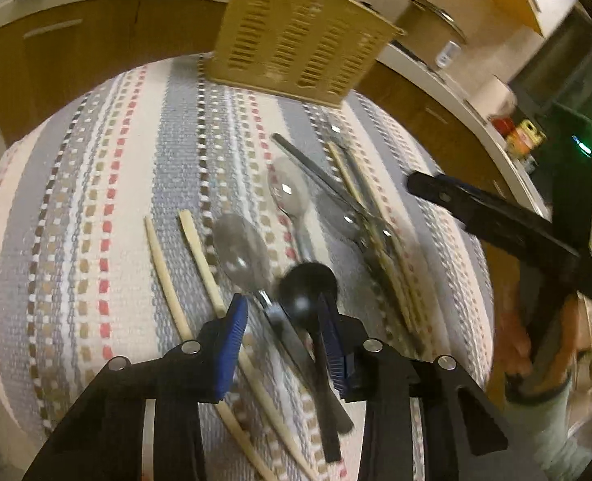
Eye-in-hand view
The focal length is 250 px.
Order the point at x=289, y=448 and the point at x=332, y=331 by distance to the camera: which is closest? The point at x=332, y=331
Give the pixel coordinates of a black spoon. x=305, y=289
